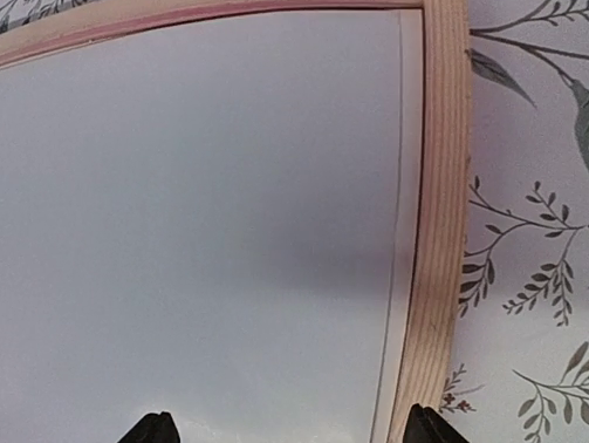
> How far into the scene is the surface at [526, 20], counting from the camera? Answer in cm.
Approximately 12.3 centimetres
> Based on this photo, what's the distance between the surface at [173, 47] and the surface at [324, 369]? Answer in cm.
Approximately 14.2 centimetres
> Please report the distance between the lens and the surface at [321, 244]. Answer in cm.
Approximately 14.0 centimetres
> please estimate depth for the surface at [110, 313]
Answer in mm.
Approximately 163 millimetres
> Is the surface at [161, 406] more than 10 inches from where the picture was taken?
No
